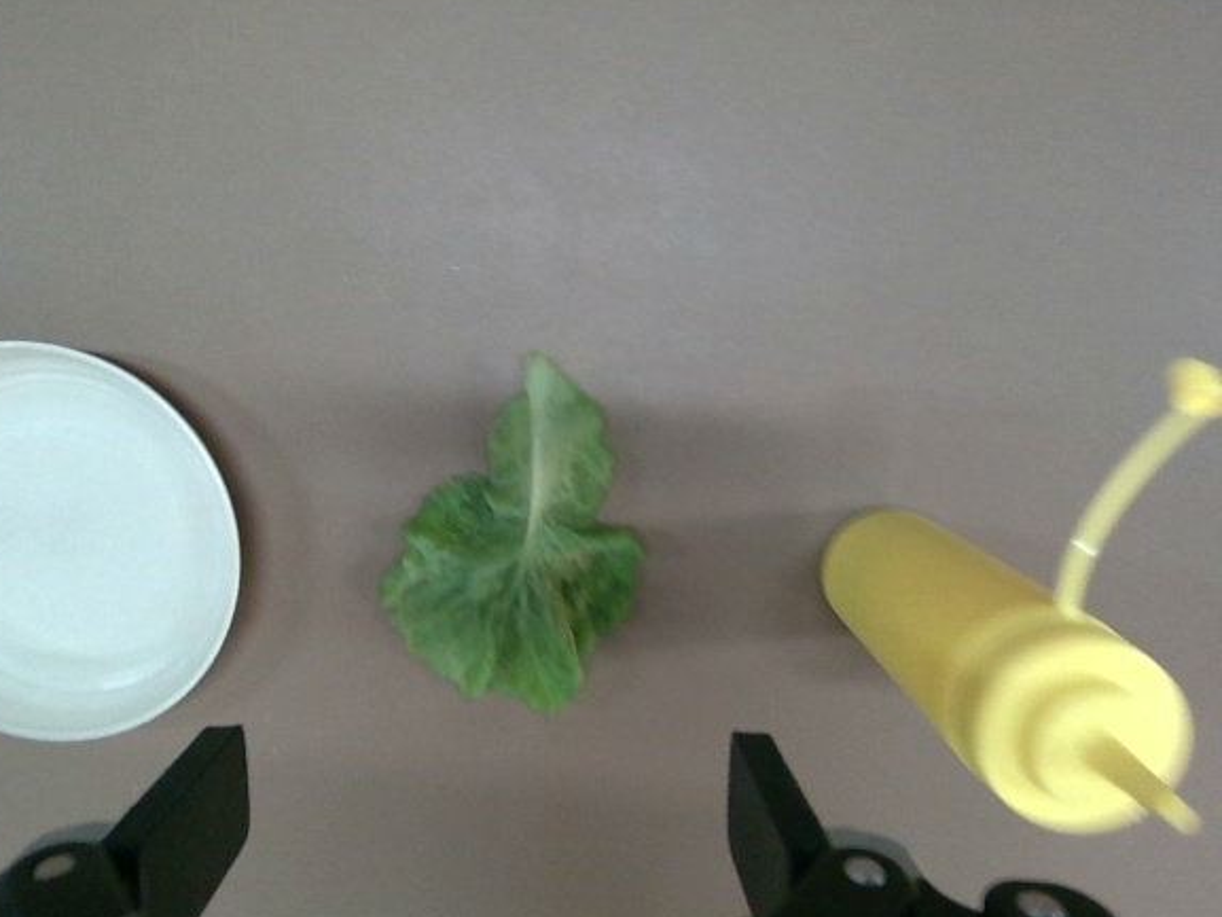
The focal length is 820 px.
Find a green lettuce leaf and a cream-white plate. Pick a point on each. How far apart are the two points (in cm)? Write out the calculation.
Green lettuce leaf: at (509, 583), depth ≈ 39.2 cm
Cream-white plate: at (51, 530), depth ≈ 40.8 cm
Offset across the image ≈ 23.2 cm
Depth offset = 40.8 − 39.2 = 1.6 cm
Straight-line distance = √(offset across the image² + depth offset²) = √(23.2² + 1.6²) = 23.3 cm
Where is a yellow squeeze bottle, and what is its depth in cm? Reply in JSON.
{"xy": [1064, 716], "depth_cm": 23.4}
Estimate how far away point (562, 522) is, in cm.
39.1
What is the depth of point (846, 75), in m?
0.365
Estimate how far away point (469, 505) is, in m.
0.401
